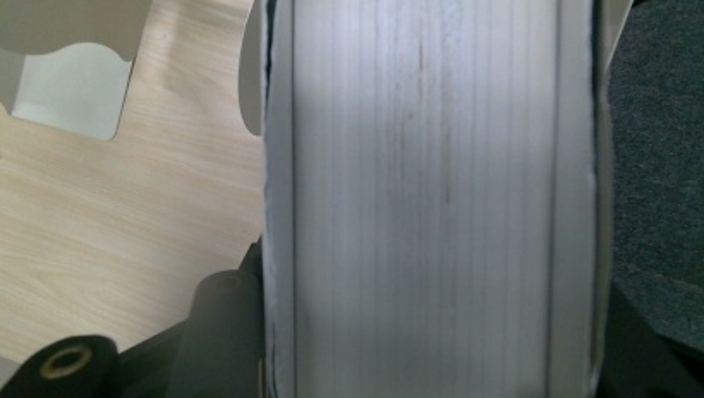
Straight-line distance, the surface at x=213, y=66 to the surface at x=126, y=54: 2.3 inches.
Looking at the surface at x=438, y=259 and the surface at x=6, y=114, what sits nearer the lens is the surface at x=438, y=259.
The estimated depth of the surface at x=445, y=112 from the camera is 2.4 inches.
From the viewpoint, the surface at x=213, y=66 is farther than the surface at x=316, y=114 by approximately 8.5 inches.
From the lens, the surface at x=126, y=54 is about 10.0 inches away.
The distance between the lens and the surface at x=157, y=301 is 11.1 inches.
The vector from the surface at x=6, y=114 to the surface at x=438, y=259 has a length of 14.6 inches.
